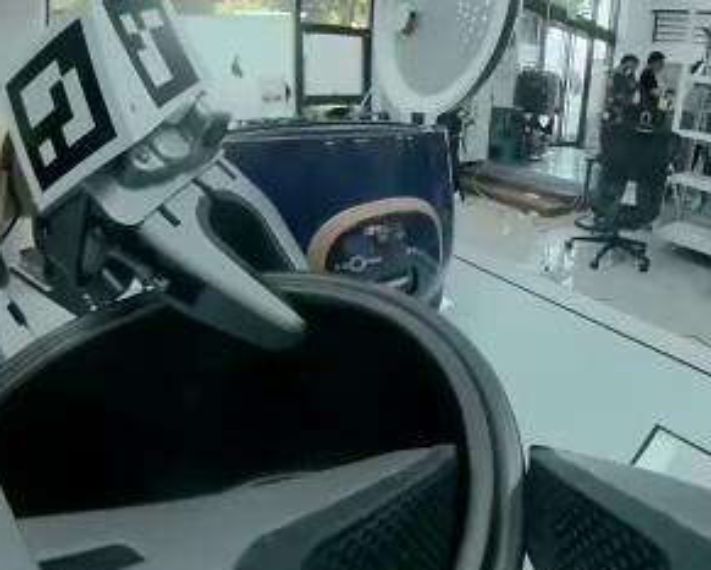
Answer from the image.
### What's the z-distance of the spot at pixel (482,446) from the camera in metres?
about 0.102 meters

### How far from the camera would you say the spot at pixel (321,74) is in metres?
about 4.069 meters

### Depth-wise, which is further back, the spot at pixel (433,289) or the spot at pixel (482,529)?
the spot at pixel (433,289)

